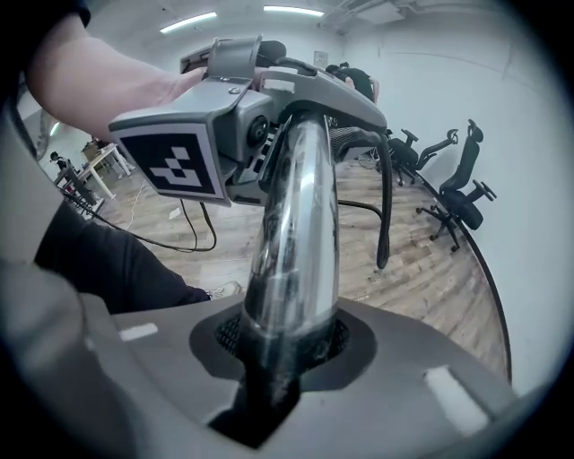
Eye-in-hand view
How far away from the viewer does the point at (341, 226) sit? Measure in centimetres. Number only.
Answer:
102.2
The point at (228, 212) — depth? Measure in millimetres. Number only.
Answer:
1078
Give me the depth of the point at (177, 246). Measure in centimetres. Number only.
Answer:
86.1
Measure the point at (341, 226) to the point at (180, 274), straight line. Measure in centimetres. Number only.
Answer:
120.3
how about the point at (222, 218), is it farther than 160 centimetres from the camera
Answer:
No
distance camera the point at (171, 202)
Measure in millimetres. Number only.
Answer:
1141
